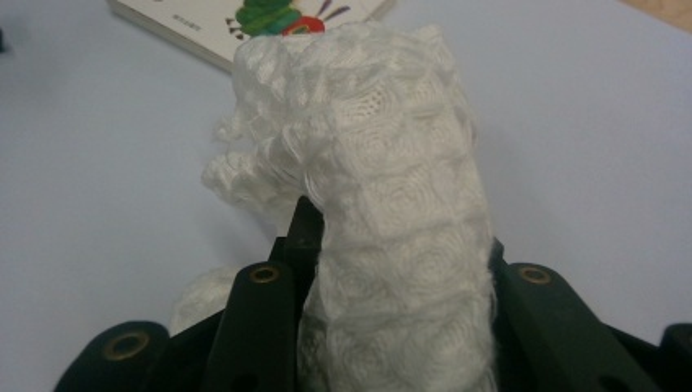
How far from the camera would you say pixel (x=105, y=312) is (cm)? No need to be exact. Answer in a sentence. From the viewpoint of this photo, pixel (x=105, y=312) is 16 cm away.
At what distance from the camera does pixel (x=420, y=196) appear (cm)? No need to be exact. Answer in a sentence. Along the camera's viewing axis, pixel (x=420, y=196) is 7 cm out.
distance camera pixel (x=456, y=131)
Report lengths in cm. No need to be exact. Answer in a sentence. Pixel (x=456, y=131) sits 7 cm from the camera.
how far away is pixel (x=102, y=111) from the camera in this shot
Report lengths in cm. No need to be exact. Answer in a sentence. The z-distance from the camera to pixel (x=102, y=111) is 22 cm.
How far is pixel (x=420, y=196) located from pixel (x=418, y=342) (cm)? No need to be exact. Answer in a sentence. Measured point to point, pixel (x=420, y=196) and pixel (x=418, y=342) are 3 cm apart.
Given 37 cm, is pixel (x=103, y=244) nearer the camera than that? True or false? True
